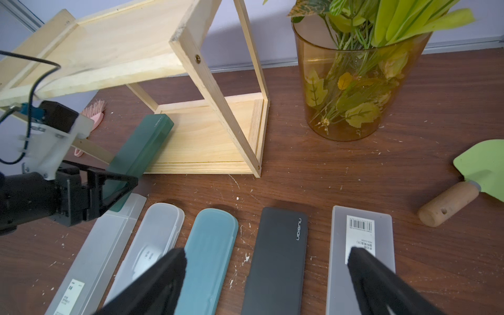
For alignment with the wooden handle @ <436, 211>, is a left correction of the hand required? no
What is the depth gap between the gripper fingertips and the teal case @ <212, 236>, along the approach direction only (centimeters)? around 13.8 centimeters
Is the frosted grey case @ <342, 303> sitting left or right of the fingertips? right
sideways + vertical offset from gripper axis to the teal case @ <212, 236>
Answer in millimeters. 75 millimeters left, then 145 millimeters down
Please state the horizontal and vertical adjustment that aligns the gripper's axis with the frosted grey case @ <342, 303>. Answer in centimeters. 9.4 centimeters right, then 14.1 centimeters down
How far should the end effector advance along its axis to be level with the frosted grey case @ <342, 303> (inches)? around 1.9 inches
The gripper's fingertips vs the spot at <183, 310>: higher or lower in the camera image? higher
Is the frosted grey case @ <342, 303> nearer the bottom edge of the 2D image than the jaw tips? yes
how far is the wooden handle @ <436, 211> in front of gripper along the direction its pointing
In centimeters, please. around 9.9 centimeters
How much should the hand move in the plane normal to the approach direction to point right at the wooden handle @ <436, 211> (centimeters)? 21.0 centimeters right, then 5.9 centimeters down
